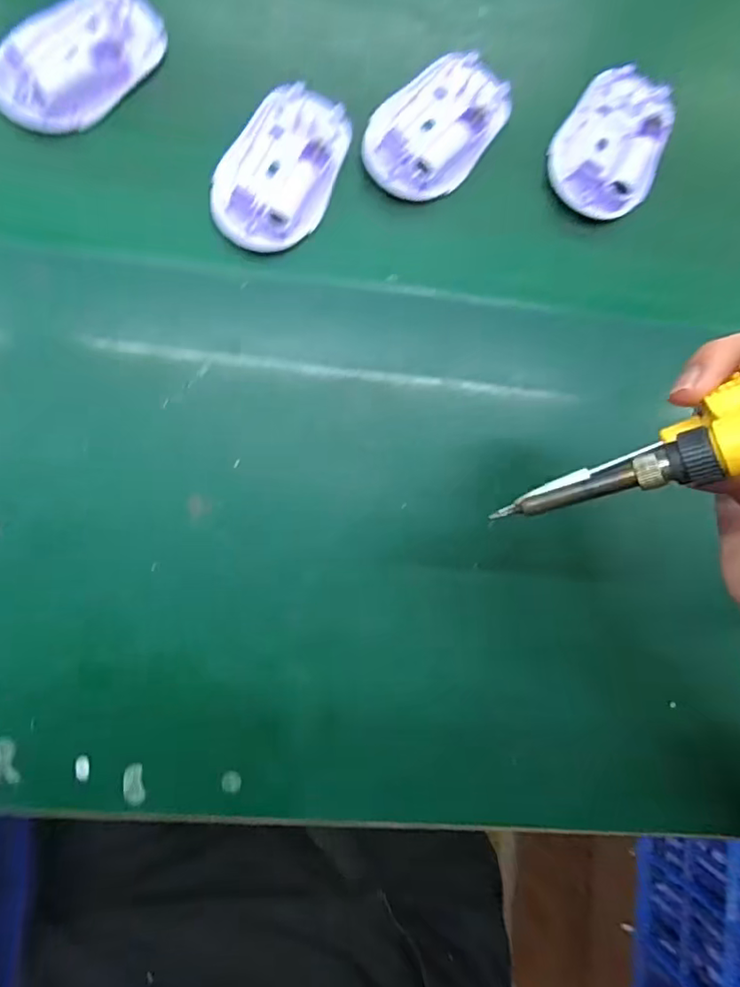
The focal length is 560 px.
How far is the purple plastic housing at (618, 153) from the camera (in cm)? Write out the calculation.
Endpoints: (650, 79), (571, 210)
True size: about 9.3 cm
Size in pixels = sqrt((650 - 571)^2 + (210 - 79)^2) = 153 px
Distance = focal length * true size / size in pixels = 560 * 9.3 / 153 = 34.0 cm
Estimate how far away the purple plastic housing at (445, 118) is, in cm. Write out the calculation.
Endpoints: (493, 72), (379, 187)
True size: about 9.4 cm
Size in pixels = sqrt((493 - 379)^2 + (187 - 72)^2) = 162 px
Distance = focal length * true size / size in pixels = 560 * 9.4 / 162 = 32.5 cm
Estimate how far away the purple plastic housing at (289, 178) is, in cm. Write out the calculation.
Endpoints: (321, 96), (239, 247)
True size: about 9.7 cm
Size in pixels = sqrt((321 - 239)^2 + (247 - 96)^2) = 172 px
Distance = focal length * true size / size in pixels = 560 * 9.7 / 172 = 31.6 cm
